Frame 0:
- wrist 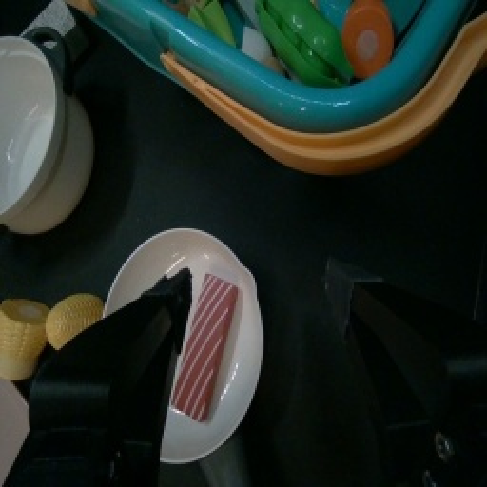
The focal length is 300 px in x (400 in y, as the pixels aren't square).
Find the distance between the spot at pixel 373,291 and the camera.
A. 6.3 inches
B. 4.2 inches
B

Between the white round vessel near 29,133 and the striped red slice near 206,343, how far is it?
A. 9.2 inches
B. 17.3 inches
A

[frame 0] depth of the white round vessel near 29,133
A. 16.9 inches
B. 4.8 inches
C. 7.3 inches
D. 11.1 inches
D

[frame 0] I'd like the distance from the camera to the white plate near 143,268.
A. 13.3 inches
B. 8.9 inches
B

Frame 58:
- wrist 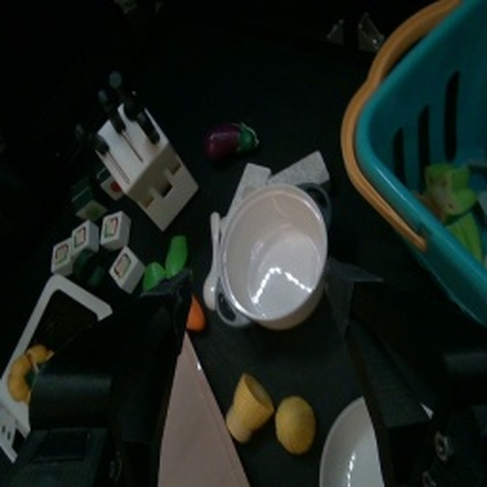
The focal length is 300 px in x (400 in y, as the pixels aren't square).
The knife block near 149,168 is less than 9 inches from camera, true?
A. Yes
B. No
B

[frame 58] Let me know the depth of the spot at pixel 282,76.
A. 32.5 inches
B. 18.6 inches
B

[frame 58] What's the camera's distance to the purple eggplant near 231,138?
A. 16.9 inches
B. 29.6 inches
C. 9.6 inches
A

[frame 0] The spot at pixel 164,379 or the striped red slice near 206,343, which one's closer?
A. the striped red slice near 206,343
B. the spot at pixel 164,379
B

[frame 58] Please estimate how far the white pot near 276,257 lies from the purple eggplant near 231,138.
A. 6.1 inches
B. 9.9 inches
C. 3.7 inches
A

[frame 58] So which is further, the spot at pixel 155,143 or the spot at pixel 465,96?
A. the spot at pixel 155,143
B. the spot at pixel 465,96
A

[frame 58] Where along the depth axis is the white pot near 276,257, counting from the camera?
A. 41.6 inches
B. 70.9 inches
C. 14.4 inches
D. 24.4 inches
C

